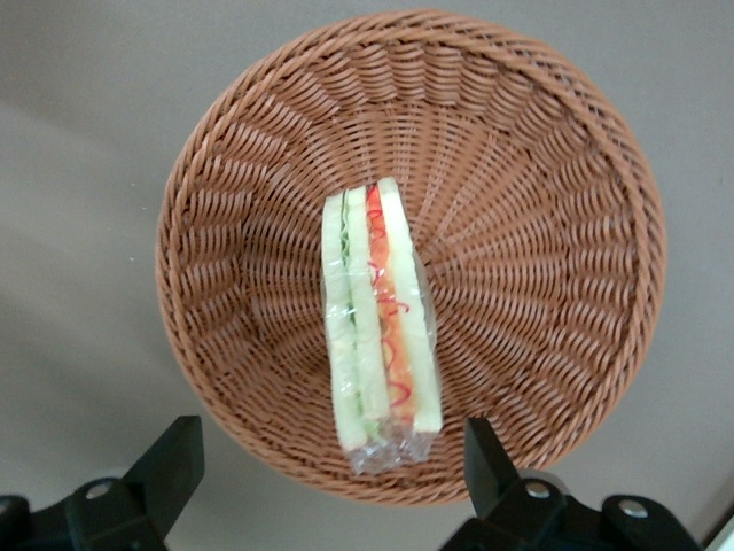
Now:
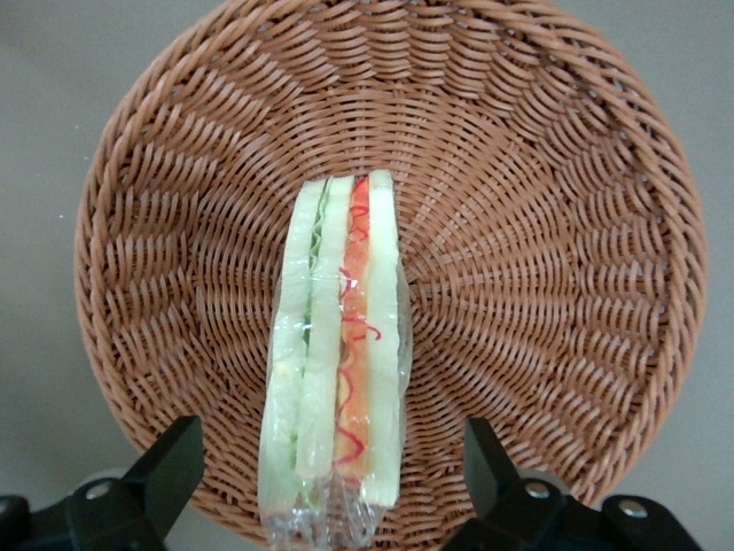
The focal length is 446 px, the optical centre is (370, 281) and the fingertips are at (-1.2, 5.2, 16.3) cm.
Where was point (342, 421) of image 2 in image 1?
[391, 375]
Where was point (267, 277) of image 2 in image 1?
[308, 279]
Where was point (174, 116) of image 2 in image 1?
[217, 165]
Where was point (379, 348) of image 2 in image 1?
[409, 318]
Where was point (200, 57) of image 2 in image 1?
[232, 117]
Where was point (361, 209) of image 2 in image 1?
[376, 212]
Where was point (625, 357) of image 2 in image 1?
[611, 294]
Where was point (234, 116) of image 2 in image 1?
[261, 154]
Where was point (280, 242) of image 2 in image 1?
[314, 249]
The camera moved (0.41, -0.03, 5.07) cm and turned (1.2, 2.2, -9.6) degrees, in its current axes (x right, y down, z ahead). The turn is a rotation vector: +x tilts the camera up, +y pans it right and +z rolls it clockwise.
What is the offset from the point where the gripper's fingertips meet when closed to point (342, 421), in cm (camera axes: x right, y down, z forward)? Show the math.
In image 1: (391, 375)
Lens distortion: small
With the camera's turn undone = (391, 375) rotated by (-1.2, -2.2, 9.6) degrees = (357, 385)
Disparity in y = 385 - 421 = -36 px
Pixels from centre = 385 - 281 = 104 px
Depth = (focal length × move down - pixels from centre × move ahead) / disparity = (446 × (-0.03) - 104 × 5.07) / (-36) = (-13.38 - 527.28) / (-36) = -540.66 / (-36) = 15.0 cm
Right of the camera = (x - centre x) × depth / focal length = (342 - 370) × 15.0 / 446 = -0.9 cm
Down from the camera = (y - centre y) × depth / focal length = (421 - 281) × 15.0 / 446 = 4.7 cm
From the fingertips = (right, down, depth) - fingertips = (-0.9, 4.7, 15.0) - (-1.2, 5.2, 16.3) = (0.3, -0.5, -1.3) cm
Between the fingers? yes
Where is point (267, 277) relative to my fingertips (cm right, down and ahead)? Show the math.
In image 1: (308, 279)
Lens distortion: small
With the camera's turn undone = (308, 279) rotated by (-1.2, -2.2, 9.6) degrees = (291, 277)
Disparity in x = 291 - 267 = 24 px
Pixels from centre = 291 - 370 = -79 px
Depth = (focal length × move right - pixels from centre × move ahead) / disparity = (446 × 0.41 - (-79) × 5.07) / 24 = (182.86 - (-400.53)) / 24 = 583.39 / 24 = 24.3 cm
Right of the camera = (x - centre x) × depth / focal length = (267 - 370) × 24.3 / 446 = -5.6 cm
Down from the camera = (y - centre y) × depth / focal length = (277 - 281) × 24.3 / 446 = -0.2 cm
From the fingertips = (right, down, depth) - fingertips = (-5.6, -0.2, 24.3) - (-1.2, 5.2, 16.3) = (-4.4, -5.4, 8.0) cm
Between the fingers? no
